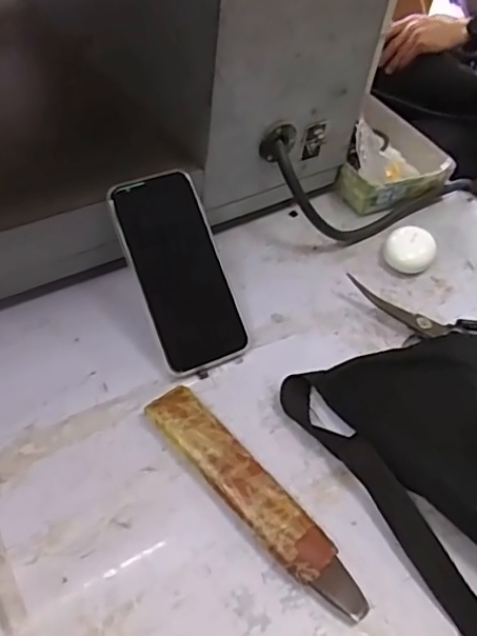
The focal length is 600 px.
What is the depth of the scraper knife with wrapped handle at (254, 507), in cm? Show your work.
Edge pixels: (162, 395), (363, 617)
Real span parallel to the image plane ≈ 20.4 cm
Apparent span = √((363 - 162)² + (617 - 395)²) = 299 px
Depth = focal length × real span / apparent span = 600 × 20.4 / 299 = 40.9 cm
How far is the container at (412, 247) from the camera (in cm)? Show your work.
Edge pixels: (382, 250), (436, 250)
Real span parallel to the image plane ≈ 5.3 cm
Apparent span = 436 - 382 = 54 px
Depth = focal length × real span / apparent span = 600 × 5.3 / 54 = 58.9 cm
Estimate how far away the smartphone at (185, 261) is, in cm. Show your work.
Edge pixels: (145, 177), (212, 366)
Real span parallel to the image plane ≈ 16.7 cm
Apparent span = √((212 - 145)² + (366 - 177)²) = 201 px
Depth = focal length × real span / apparent span = 600 × 16.7 / 201 = 49.9 cm
